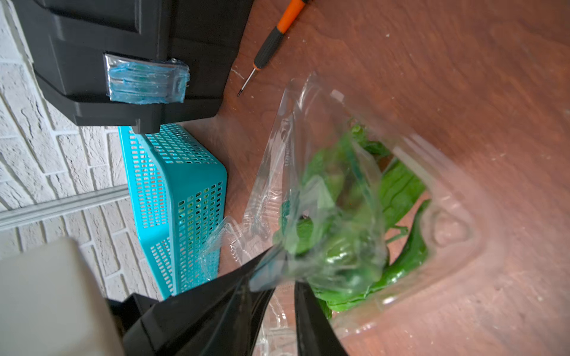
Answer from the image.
how far r the fingers from the screwdriver
I need it in cm. Answer in JSON.
Answer:
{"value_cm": 20.1}
Is the blue basket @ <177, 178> on the left or right of the gripper as seen in the photo? Answer in JSON.
Answer:
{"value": "left"}
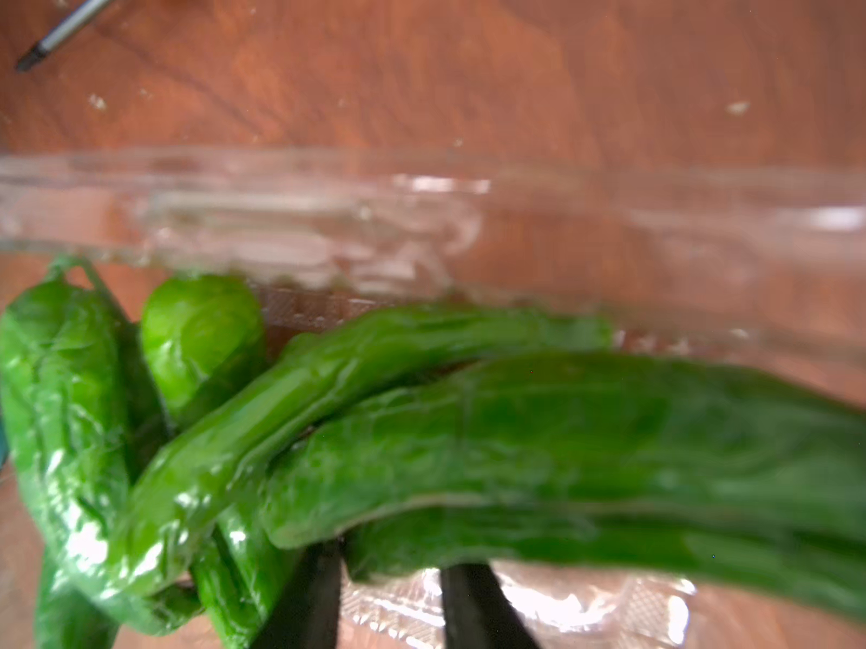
how far r the fingers from the container @ <763, 269>
I need it in cm. Answer in JSON.
Answer:
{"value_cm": 9.4}
Is the pepper @ <67, 404> on the left or right of the gripper as seen in the photo? Answer in JSON.
Answer:
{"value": "left"}
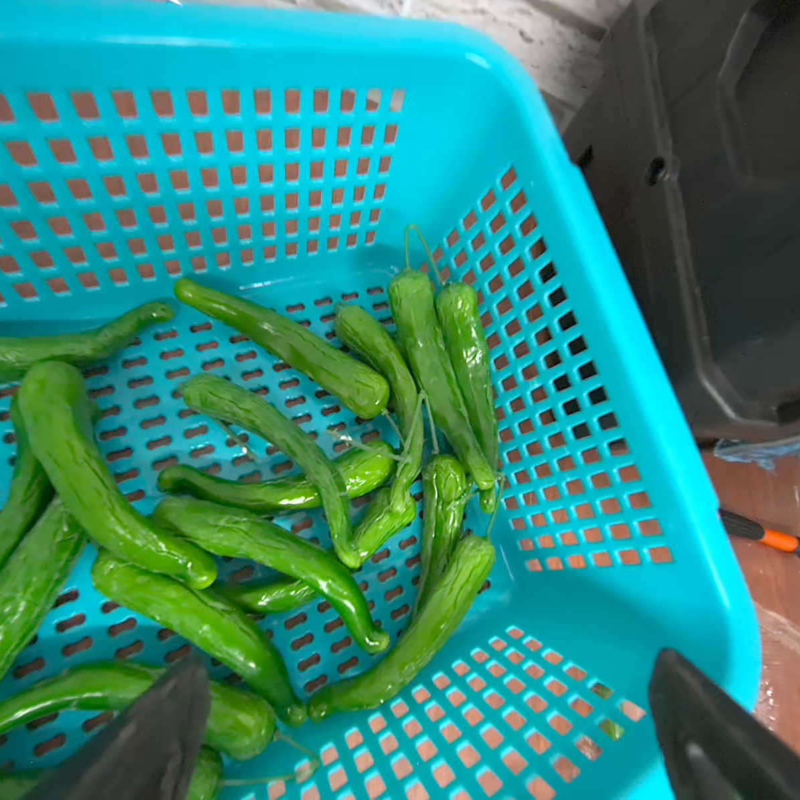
how far r the fingers from the teal basket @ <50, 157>
I need it in cm. Answer in JSON.
Answer:
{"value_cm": 18.2}
Is the small green pepper @ <361, 693> on the left or right of the gripper as seen in the photo? Answer in JSON.
Answer:
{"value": "left"}
